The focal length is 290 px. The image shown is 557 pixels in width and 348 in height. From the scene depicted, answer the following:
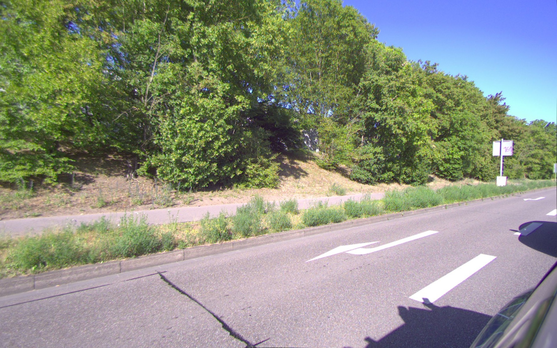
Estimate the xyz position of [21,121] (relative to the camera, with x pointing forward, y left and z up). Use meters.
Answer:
(8.38, 7.37, 1.38)

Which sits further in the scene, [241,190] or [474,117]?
[474,117]

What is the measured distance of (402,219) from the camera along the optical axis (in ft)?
30.9

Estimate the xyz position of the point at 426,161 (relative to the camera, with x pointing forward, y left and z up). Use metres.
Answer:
(21.30, -11.18, 0.64)

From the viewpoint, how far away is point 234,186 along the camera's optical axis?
12.0 meters

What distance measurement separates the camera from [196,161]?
9984 mm

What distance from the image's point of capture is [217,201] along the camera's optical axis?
1030cm

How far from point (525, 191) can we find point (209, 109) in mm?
27431

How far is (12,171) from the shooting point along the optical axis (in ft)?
26.0

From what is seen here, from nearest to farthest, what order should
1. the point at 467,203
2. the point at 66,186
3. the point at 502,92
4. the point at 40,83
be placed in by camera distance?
1. the point at 40,83
2. the point at 66,186
3. the point at 467,203
4. the point at 502,92

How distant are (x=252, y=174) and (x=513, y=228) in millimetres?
9171

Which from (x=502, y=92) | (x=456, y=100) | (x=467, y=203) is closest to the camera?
(x=467, y=203)

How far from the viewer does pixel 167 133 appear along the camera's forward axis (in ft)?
32.5

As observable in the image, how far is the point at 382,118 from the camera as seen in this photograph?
16.4m

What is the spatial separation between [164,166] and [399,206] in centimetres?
903

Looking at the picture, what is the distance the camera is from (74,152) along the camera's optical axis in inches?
419

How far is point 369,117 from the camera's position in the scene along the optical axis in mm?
18802

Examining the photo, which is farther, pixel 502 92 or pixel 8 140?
pixel 502 92

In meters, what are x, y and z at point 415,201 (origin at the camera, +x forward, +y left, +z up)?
(11.18, -5.47, -1.15)

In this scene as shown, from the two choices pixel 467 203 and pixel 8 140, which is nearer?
pixel 8 140

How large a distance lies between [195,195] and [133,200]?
219cm

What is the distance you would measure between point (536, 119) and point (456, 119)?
63.9 meters

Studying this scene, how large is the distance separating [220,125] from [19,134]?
615 cm
